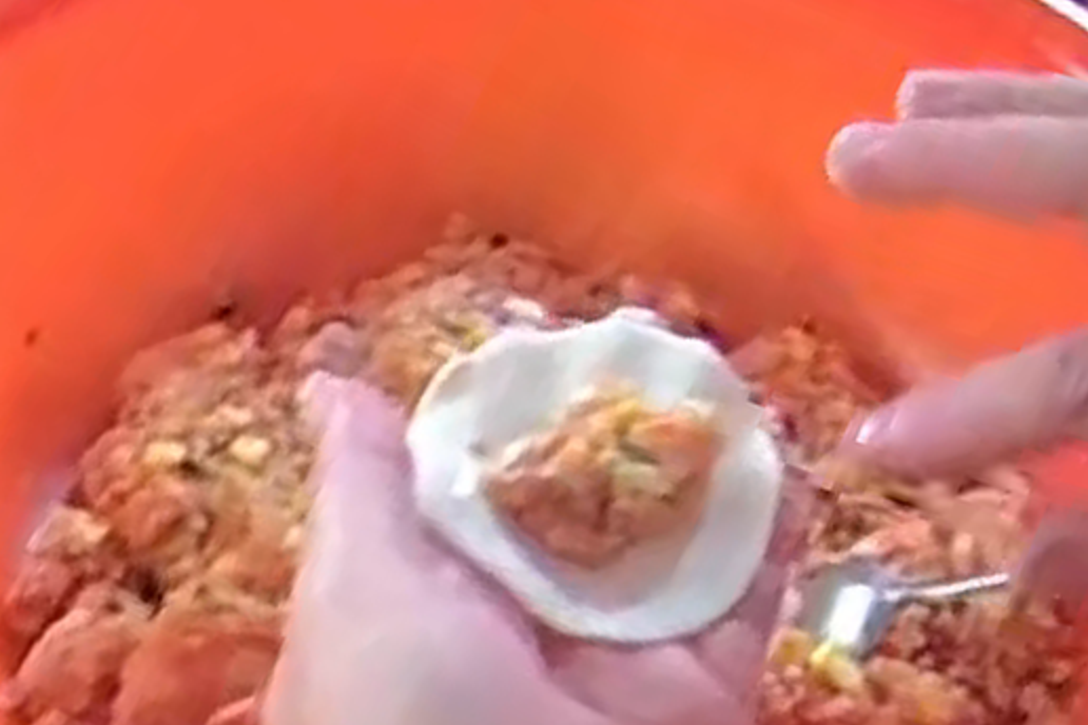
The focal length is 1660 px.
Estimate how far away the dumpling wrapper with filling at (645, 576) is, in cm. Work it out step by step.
Endpoints: (410, 472), (784, 472)
Actual span ≈ 7.4 cm
Span in pixels = 784 − 410 = 374 px
Distance from the camera = focal length × actual span ÷ span in pixels = 1660 × 7.4 ÷ 374 = 32.8 cm
